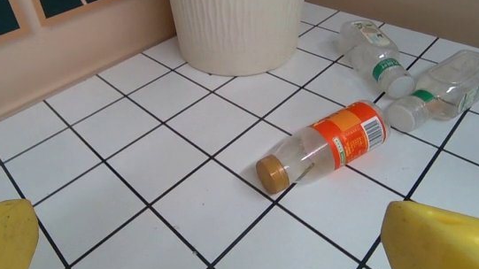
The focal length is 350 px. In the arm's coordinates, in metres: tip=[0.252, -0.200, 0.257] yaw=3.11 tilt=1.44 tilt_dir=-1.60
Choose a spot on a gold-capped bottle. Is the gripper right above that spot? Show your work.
Gold-capped bottle: pixel (325, 147)
Where the gripper would land: below the image
Gap right in the image ≈ 0.115 m
Gap up in the image ≈ 0.223 m
Image right, in the arm's axes = (cos(yaw), sin(yaw)) = (cos(3.11), sin(3.11)) = (-1.000, 0.032)
Image up, in the arm's axes = (-sin(yaw), cos(yaw)) = (-0.032, -1.000)
Move = gap right × image right + gap up × image up = 0.115 × (-1.000, 0.032) + 0.223 × (-0.032, -1.000) = (-0.122, -0.219) m
Goal = tip + move = (0.252, -0.200) + (-0.122, -0.219) = (0.130, -0.419) m
Distance to move = √((-0.122)² + (-0.219)²) = 0.251 m
Lined up (within 0.02 m)? 0.251 ≥ 0.02, so no
